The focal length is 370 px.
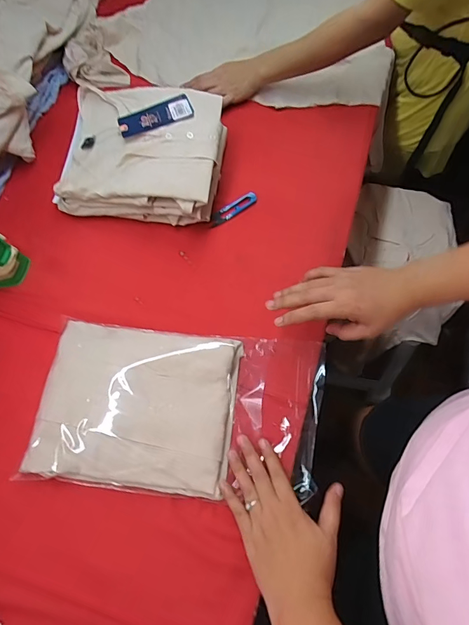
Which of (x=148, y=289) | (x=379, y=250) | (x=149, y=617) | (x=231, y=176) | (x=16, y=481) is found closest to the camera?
(x=149, y=617)

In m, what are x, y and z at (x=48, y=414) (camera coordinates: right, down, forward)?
(-0.238, 0.131, 0.481)

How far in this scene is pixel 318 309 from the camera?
473mm

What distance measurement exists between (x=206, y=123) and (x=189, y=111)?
0.04 metres

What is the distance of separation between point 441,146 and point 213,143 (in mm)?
680

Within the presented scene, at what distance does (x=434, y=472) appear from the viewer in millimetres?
295

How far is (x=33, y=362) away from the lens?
1.787 ft

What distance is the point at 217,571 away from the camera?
0.44 m

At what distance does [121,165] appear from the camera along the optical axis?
1.973 feet

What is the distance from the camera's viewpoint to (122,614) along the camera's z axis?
425mm

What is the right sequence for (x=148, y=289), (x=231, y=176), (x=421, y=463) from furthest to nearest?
1. (x=231, y=176)
2. (x=148, y=289)
3. (x=421, y=463)

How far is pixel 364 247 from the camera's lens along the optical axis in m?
0.85

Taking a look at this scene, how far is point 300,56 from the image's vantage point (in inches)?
29.23

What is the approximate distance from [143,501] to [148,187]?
1.467 feet

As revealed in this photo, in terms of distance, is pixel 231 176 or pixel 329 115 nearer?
pixel 231 176

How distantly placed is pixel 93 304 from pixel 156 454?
25.2 centimetres

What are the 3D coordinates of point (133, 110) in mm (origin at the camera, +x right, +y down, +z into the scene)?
(-170, -339, 628)

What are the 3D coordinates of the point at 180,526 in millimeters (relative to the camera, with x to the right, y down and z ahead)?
(-67, 264, 463)

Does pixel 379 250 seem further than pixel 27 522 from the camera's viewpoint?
Yes

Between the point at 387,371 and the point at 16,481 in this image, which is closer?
the point at 16,481

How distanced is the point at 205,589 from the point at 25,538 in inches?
8.90

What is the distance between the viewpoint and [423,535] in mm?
269

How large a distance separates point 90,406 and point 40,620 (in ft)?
0.76
